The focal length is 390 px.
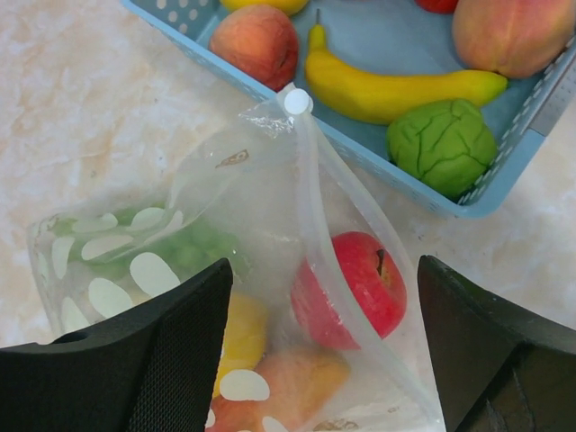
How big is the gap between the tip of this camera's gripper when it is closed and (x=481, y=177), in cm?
14.9

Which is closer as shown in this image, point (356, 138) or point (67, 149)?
point (356, 138)

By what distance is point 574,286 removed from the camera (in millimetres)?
264

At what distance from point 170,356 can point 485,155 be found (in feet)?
0.710

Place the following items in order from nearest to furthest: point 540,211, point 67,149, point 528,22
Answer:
1. point 528,22
2. point 540,211
3. point 67,149

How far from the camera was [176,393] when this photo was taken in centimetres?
9.8

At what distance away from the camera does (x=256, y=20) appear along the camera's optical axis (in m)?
0.276

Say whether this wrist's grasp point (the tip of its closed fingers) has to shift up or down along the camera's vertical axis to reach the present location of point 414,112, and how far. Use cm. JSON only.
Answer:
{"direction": "up", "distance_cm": 8.6}

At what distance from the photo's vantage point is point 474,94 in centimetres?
26.7

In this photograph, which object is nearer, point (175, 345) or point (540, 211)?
point (175, 345)

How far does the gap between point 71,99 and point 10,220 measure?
125 millimetres

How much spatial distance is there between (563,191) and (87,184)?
15.69 inches

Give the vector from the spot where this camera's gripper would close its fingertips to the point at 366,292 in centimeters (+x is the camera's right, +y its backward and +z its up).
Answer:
(3.1, -7.4, -2.5)

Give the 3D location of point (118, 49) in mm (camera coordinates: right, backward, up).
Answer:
(-157, -378, 155)

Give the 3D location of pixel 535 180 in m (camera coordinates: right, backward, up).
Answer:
(0.190, -0.279, 0.027)

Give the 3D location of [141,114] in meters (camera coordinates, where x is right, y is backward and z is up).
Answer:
(-0.130, -0.363, 0.091)

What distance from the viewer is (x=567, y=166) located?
27.5 cm

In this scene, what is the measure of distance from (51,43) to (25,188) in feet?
0.467

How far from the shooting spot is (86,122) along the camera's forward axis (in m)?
0.375

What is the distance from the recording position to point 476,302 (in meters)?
0.095

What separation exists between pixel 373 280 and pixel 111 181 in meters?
0.257

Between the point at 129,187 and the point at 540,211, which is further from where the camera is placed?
the point at 129,187

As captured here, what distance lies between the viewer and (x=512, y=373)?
0.072 meters

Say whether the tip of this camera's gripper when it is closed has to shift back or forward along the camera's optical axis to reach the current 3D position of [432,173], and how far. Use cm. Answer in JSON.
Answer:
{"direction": "forward", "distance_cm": 8.5}

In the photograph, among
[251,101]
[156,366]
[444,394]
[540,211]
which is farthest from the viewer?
[251,101]

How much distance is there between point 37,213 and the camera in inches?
14.74
